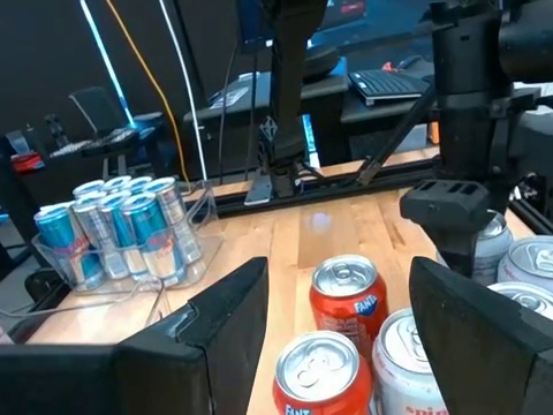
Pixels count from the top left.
**Depth comparison between pixel (179, 131) and pixel (318, 173): which is farther? Answer in JSON.**
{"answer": "pixel (179, 131)"}

**Compute the depth of pixel (345, 346) in camera coordinates. Use meters. Answer in JSON.**
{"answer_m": 0.24}

**Identify the one closer to the camera: pixel (36, 31) or pixel (361, 146). Answer in JSON.**
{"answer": "pixel (361, 146)"}

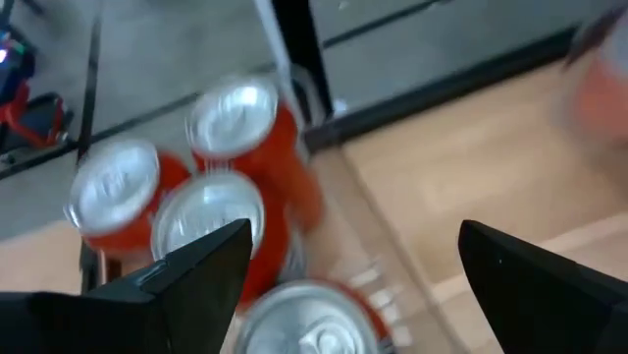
**Depth comparison between pixel (67, 45) and pixel (99, 198): which is farther? Answer in JSON.**
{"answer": "pixel (67, 45)"}

**Compute the depth of pixel (524, 297) in camera coordinates. Use meters. Answer in JSON.**
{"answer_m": 0.07}

**Identify the one closer to the camera: pixel (17, 248) or pixel (534, 173). Answer in JSON.**
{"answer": "pixel (534, 173)"}

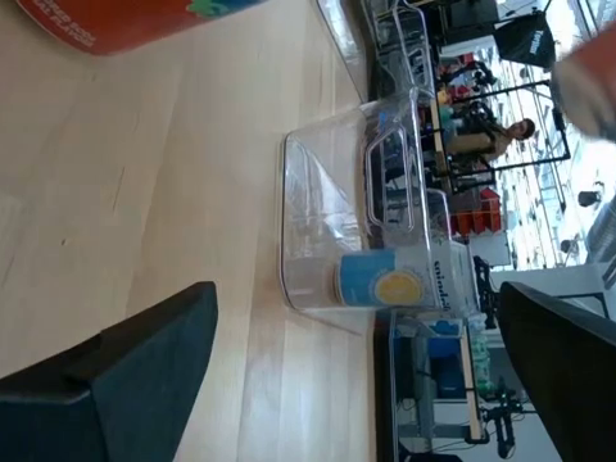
**Depth comparison between pixel (611, 348) and pixel (254, 297): which is farther? Answer in JSON.**
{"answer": "pixel (254, 297)"}

**Compute the depth of pixel (35, 123) in camera coordinates. Use meters. Answer in JSON.**
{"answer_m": 0.14}

**Identify the one closer to the camera: pixel (144, 289) or pixel (207, 234). Answer in JSON.**
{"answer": "pixel (144, 289)"}

